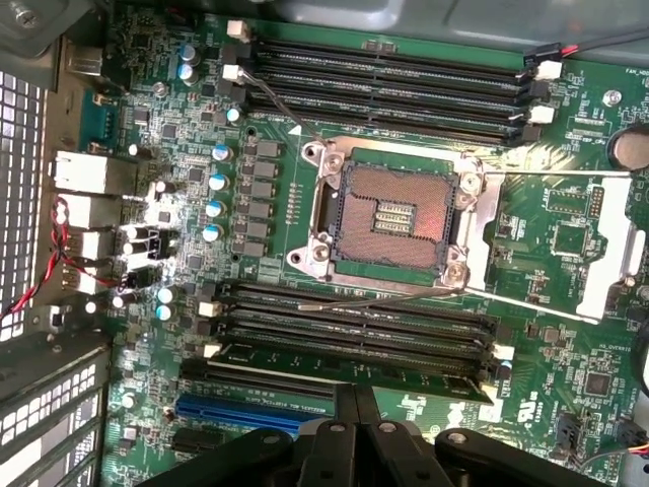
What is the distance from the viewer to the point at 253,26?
0.666ft

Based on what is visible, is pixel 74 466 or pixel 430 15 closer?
pixel 430 15

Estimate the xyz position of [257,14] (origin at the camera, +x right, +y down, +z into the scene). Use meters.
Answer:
(-0.034, -0.118, 0.201)

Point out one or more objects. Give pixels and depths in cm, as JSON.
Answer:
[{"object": "CPU socket", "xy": [389, 219], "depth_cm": 20.8}, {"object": "white slot latches", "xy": [211, 350], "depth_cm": 19.8}, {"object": "ram", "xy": [304, 362], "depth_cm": 20.0}]

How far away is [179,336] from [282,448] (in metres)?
0.15

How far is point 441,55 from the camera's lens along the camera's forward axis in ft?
0.65

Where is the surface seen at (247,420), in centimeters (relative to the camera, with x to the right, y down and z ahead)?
(-4.0, 9.1, 21.1)

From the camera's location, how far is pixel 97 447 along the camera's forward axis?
22.2 centimetres

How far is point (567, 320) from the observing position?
0.21m

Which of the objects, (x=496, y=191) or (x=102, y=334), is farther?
(x=102, y=334)

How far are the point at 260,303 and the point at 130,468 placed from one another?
0.408ft

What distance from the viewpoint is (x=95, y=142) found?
0.20m

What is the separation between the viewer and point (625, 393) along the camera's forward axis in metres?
0.21

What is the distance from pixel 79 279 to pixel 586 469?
287 mm

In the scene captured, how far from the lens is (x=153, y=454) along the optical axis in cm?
22.5

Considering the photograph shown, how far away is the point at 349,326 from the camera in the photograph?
211 millimetres

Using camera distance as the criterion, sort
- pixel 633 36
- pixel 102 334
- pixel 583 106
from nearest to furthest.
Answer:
pixel 633 36 < pixel 583 106 < pixel 102 334

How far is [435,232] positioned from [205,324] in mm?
126
